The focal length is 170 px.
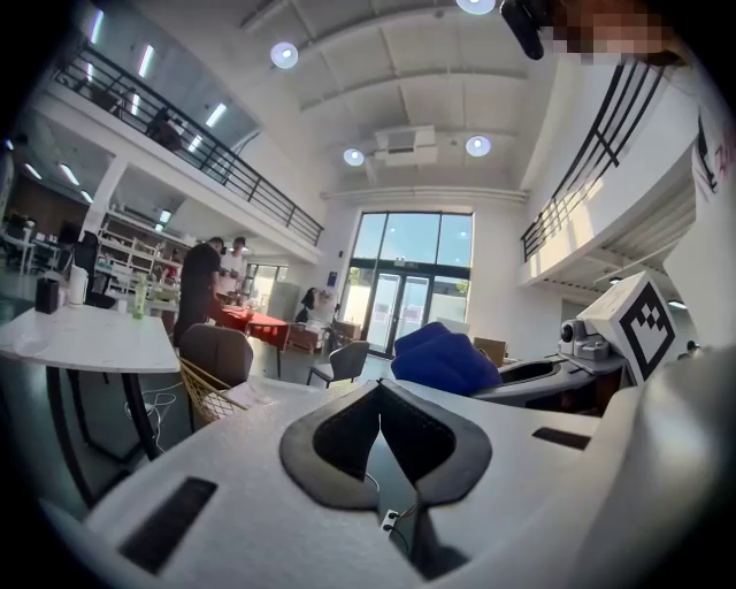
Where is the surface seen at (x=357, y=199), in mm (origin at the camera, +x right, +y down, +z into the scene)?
(-578, -3177, 5342)

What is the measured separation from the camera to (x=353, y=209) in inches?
219.63

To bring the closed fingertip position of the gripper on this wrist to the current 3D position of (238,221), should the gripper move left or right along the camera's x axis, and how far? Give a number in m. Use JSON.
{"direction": "left", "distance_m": 2.953}

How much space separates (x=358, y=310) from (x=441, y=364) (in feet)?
16.453

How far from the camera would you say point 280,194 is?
404.2 centimetres

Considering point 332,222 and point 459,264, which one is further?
point 332,222

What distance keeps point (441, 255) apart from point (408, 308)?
1.703 m

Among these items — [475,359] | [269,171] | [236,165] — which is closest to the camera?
[475,359]

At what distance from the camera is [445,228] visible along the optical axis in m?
4.587

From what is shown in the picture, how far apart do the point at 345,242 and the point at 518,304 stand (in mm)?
5169

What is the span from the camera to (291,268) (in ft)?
19.799

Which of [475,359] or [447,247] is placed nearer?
[475,359]

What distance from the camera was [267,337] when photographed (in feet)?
7.254

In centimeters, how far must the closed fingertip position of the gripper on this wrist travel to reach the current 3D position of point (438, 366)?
5.3

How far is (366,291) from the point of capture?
5.125 metres

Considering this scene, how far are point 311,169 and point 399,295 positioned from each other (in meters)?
4.908

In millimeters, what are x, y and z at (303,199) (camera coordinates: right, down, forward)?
(-2259, -3018, 4865)

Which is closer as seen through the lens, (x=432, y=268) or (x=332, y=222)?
(x=432, y=268)

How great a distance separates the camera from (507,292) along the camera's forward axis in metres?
3.586

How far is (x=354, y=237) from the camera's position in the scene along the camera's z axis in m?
5.495

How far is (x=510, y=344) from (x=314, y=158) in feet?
25.038

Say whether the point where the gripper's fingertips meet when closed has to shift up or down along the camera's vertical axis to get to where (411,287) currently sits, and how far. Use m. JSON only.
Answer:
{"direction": "up", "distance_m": 0.266}

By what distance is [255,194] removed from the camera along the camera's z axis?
11.324ft

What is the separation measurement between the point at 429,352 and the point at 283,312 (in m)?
6.000

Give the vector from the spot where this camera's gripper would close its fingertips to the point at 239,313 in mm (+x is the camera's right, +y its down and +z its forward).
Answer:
(-1647, 175, 1689)

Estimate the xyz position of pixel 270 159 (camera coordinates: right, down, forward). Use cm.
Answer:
(-276.8, -362.8, 352.8)

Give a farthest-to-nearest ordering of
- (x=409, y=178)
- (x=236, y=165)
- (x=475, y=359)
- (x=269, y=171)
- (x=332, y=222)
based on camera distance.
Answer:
1. (x=332, y=222)
2. (x=409, y=178)
3. (x=269, y=171)
4. (x=236, y=165)
5. (x=475, y=359)
